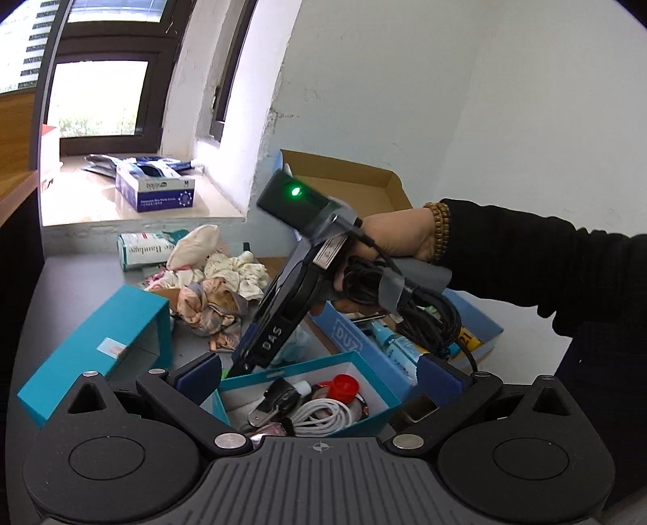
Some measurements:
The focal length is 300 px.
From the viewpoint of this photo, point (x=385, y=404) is 28.8 centimeters away.
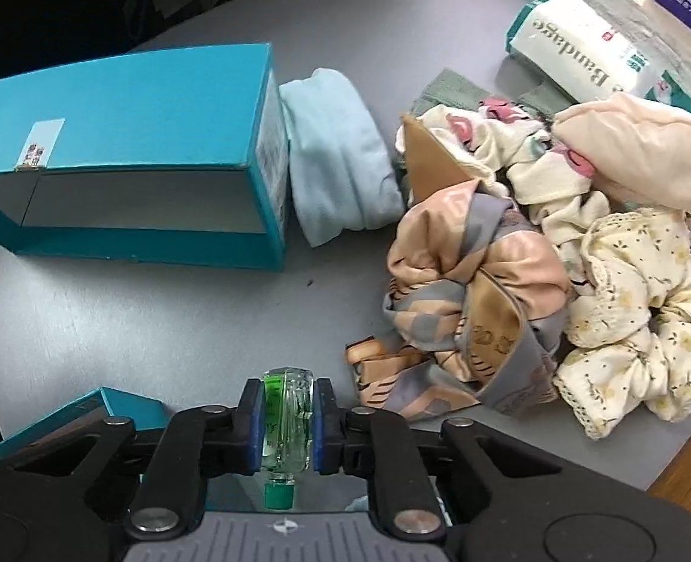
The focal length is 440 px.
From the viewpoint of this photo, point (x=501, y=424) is 18.4 centimeters away.
